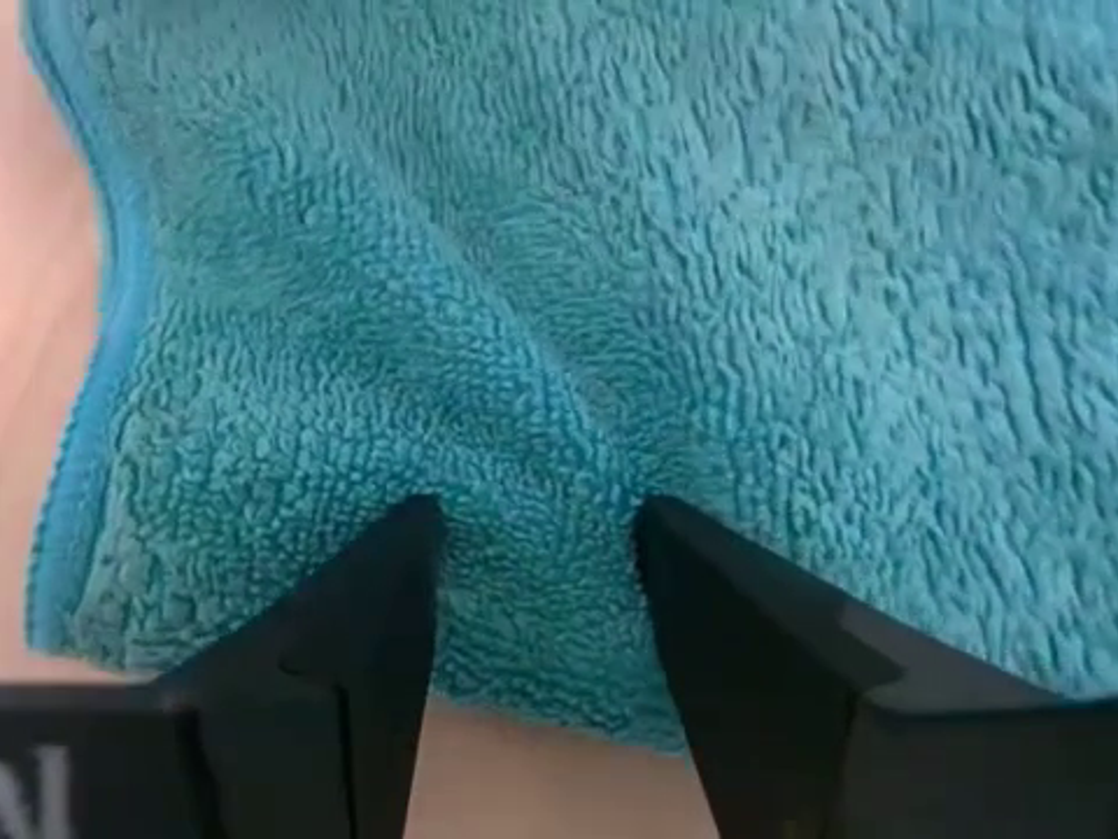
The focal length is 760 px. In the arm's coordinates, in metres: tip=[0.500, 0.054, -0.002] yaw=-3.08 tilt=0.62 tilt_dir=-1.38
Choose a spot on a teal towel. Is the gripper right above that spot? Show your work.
Teal towel: at (536, 504)
Spot straight below the gripper: (532, 551)
Offset right in the image ≈ 0.001 m
Offset up in the image ≈ 0.006 m
Image right, in the arm's axes = (cos(yaw), sin(yaw)) = (cos(-3.08), sin(-3.08)) = (-0.998, -0.062)
Image up, in the arm's axes = (-sin(yaw), cos(yaw)) = (0.062, -0.998)
Move = offset right × image right + offset up × image up = 0.001 × (-0.998, -0.062) + 0.006 × (0.062, -0.998) = (-0.001, -0.006) m
Target = tip + move = (0.500, 0.054) + (-0.001, -0.006) = (0.499, 0.048) m
Distance to move = √((-0.001)² + (-0.006)²) = 0.006 m
Lined up (within 0.02 m)? 0.006 < 0.02, so yes
